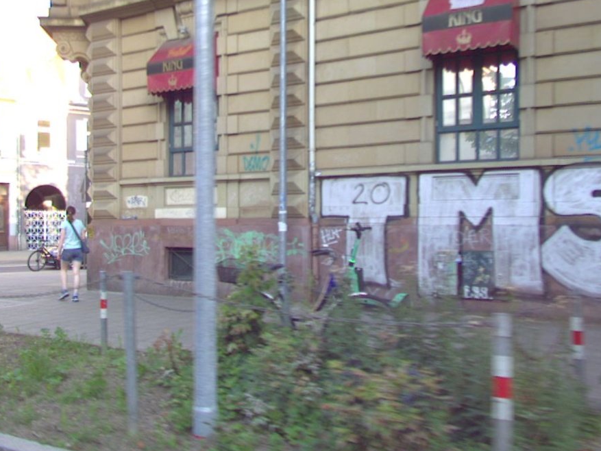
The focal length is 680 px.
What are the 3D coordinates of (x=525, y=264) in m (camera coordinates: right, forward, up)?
(2.85, 8.91, -0.49)

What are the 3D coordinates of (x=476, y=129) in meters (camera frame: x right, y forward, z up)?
(2.37, 9.45, 1.26)

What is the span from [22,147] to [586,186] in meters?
34.3

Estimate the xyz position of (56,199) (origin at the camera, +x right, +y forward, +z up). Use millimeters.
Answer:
(-15929, 43642, 1670)

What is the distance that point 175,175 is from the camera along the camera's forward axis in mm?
11850

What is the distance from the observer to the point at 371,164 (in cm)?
1003

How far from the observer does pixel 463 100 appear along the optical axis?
9518 millimetres

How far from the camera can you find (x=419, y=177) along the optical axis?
9.63m

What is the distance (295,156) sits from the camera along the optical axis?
1041cm

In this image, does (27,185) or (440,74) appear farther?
(27,185)

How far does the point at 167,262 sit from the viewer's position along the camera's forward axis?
11.7 meters

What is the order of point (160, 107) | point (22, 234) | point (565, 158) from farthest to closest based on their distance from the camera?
1. point (22, 234)
2. point (160, 107)
3. point (565, 158)

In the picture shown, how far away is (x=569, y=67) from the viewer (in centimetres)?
879

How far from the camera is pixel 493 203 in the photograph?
9.12 meters

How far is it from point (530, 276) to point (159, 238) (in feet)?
19.8

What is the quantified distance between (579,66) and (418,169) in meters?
2.32

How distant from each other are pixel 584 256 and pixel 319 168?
3841 mm

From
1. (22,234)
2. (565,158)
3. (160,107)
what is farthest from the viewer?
(22,234)

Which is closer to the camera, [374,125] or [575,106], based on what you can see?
[575,106]

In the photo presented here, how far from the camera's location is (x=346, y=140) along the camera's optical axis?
10.2m

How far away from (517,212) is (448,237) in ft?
3.02

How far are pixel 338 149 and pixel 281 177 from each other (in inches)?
37.7

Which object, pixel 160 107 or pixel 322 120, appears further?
pixel 160 107
